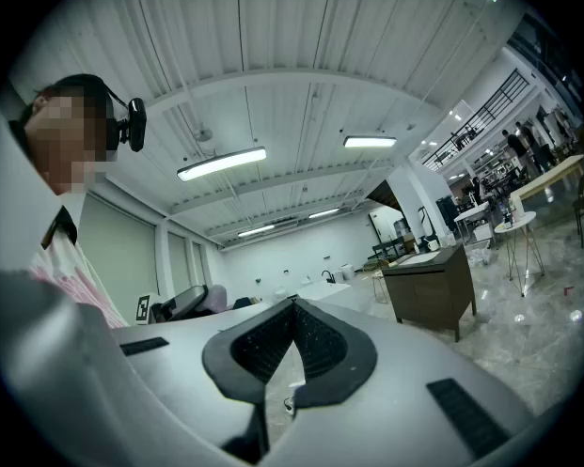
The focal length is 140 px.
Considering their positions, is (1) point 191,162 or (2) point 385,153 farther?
(2) point 385,153

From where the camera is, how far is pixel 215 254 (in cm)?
446.9

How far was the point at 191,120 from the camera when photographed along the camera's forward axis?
3.565 ft

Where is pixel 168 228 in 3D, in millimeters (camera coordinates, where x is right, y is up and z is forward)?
(-2567, 87, 2432)

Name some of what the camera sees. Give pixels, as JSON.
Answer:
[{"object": "soap", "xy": [217, 296]}]

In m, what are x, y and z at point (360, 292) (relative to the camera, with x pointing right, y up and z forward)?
(1.615, -1.405, 3.033)

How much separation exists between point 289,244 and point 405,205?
3885 mm

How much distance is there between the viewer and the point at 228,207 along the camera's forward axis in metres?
3.112

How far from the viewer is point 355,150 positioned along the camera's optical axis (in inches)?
98.36

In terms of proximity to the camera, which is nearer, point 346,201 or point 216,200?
point 216,200

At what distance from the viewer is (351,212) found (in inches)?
203.19

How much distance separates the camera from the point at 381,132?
206.4 cm

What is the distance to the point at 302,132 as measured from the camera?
5.894ft

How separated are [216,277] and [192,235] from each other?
1.498 meters

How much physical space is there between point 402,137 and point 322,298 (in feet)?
11.991

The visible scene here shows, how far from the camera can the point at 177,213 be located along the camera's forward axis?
2.284 metres

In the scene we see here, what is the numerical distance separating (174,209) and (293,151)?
2.481 meters
